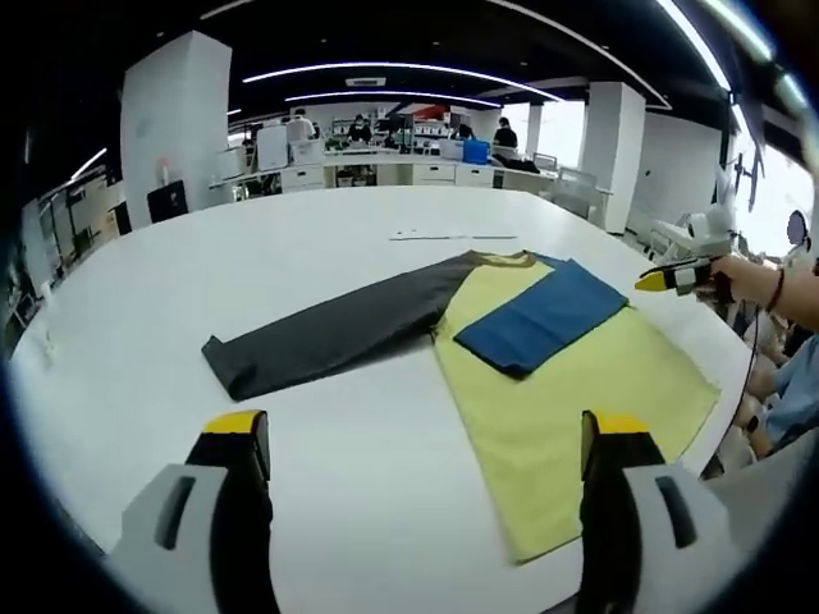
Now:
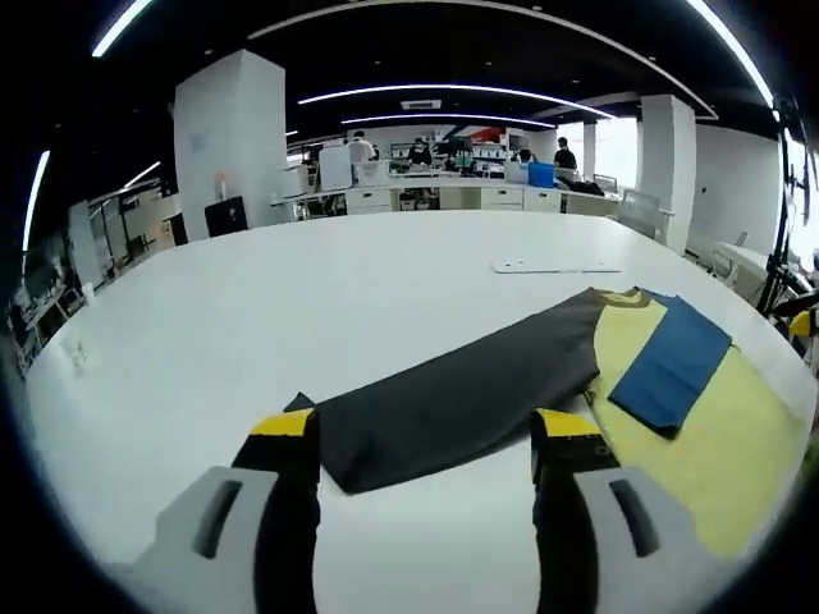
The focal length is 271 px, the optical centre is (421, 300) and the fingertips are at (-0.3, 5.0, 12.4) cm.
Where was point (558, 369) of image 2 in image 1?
[406, 313]
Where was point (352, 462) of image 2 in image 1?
[236, 378]
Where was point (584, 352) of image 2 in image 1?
[438, 301]
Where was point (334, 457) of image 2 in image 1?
[226, 374]
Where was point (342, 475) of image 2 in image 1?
[229, 386]
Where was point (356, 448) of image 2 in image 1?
[241, 369]
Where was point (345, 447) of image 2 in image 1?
[235, 368]
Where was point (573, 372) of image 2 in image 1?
[419, 315]
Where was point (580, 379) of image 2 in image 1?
[423, 321]
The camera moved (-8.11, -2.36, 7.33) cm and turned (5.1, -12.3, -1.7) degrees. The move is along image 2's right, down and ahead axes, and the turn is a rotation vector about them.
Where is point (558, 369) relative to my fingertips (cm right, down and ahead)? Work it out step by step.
Same point in image 1: (406, 313)
Lens distortion: too large to triangulate
Depth: about 22.9 cm
Right of the camera: about 13.1 cm
Down from the camera: about 6.5 cm
Offset = (right, down, depth) - fingertips = (13.1, 6.5, 22.9) - (-0.3, 5.0, 12.4) = (13.4, 1.5, 10.5) cm
Is that point where the fingertips would close? no
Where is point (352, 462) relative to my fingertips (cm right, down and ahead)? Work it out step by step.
Same point in image 1: (236, 378)
Lens distortion: too large to triangulate
Depth: about 16.1 cm
Right of the camera: about -4.9 cm
Down from the camera: about 11.4 cm
Offset = (right, down, depth) - fingertips = (-4.9, 11.4, 16.1) - (-0.3, 5.0, 12.4) = (-4.6, 6.4, 3.7) cm
Is that point where the fingertips would close? no
